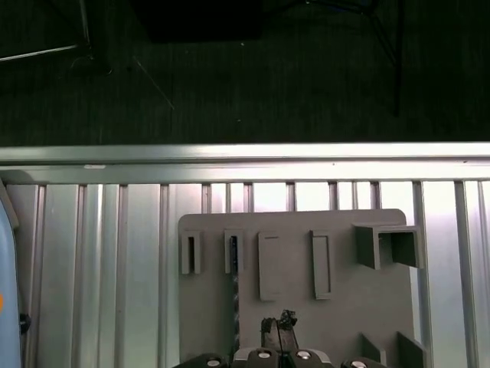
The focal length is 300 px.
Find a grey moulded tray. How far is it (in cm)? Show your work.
Pixel: (329, 266)
Edges: (179, 290), (409, 288)
Size in the image = sqrt((409 - 179)**2 + (290 - 288)**2) = 230 px
True size ~ 20.7 cm
Depth = focal length * true size / size in the image = 300 * 20.7 / 230 = 27.0 cm
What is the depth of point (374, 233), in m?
0.237
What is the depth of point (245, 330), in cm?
26.8
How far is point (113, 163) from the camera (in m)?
0.290
